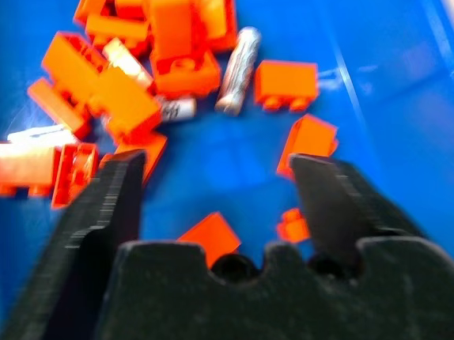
**Question:** Not the length, the width: how wide is the slim silvery cylindrical battery seen at 240,67 (millimeters)? A rough figure will do.
**Answer:** 13 mm

**Question:** how long the orange block seen at 284,83 is (millimeters)? A rough figure will do.
**Answer:** 33 mm

**Question:** I'm about to grab the orange block seen at 284,83. How wide is it (millimeters)? A rough figure will do.
**Answer:** 23 mm

**Question:** Figure out the length of the slim silvery cylindrical battery seen at 240,67. I need it in millimeters. A rough figure will do.
**Answer:** 48 mm

**Question:** How far back from the lens is the orange block seen at 284,83 (millimeters)? A rough figure will do.
**Answer:** 161 mm

